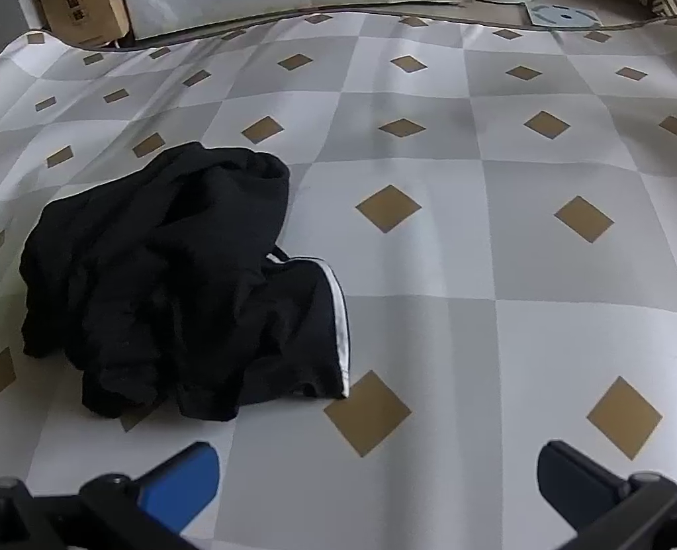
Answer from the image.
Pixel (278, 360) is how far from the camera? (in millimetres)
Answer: Approximately 299 millimetres.
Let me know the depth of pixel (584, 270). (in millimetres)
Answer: It's about 354 millimetres away.
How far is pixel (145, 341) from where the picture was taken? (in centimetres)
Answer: Around 29 centimetres.
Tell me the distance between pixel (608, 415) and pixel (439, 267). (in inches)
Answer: Straight line: 7 inches.
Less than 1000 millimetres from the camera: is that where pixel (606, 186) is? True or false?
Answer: True
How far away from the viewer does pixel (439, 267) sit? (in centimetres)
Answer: 37 centimetres from the camera.
